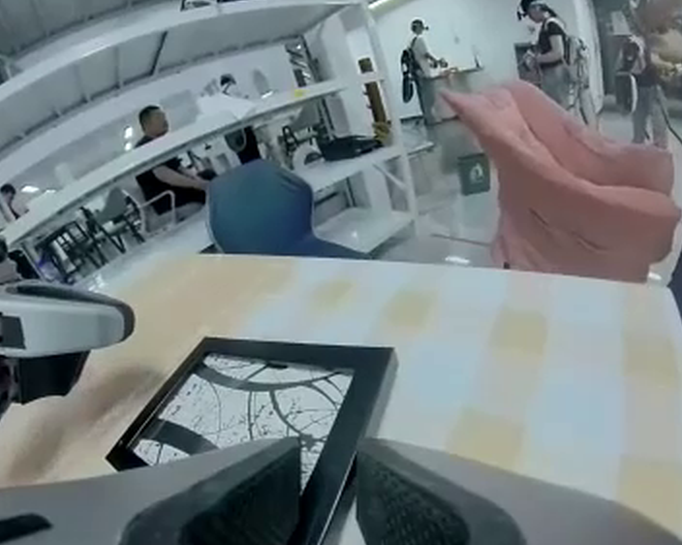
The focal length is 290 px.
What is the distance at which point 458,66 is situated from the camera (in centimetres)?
427.4

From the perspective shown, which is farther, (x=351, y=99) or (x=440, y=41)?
(x=440, y=41)

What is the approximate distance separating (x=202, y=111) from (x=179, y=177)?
0.98m

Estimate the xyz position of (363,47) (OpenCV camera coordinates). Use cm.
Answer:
(41.4, -396.3, 450.3)

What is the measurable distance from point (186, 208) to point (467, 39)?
4.98 meters

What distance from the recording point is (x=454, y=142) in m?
3.95

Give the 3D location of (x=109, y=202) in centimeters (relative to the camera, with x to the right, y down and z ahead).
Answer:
(-213.5, -68.4, 225.6)

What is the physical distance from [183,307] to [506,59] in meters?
5.48

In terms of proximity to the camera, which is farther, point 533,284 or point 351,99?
point 351,99

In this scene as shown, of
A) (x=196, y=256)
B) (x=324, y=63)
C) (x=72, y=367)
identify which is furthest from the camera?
(x=324, y=63)

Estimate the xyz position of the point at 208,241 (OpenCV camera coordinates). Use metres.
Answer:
(-0.542, -0.133, 1.133)

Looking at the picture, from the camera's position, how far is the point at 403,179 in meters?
1.78

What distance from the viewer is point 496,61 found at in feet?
12.46

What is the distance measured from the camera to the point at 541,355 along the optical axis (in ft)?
0.44

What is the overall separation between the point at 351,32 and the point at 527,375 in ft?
21.00

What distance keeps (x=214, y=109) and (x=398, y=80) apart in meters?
5.11

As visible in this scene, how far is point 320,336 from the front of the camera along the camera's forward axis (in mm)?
203

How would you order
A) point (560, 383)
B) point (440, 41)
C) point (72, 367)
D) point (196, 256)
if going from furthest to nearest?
point (440, 41), point (196, 256), point (72, 367), point (560, 383)

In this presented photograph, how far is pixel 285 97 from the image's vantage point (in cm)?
116.7

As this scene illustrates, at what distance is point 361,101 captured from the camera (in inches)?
77.55

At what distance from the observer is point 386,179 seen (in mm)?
2313

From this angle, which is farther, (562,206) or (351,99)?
(351,99)

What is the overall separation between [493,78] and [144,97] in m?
6.80
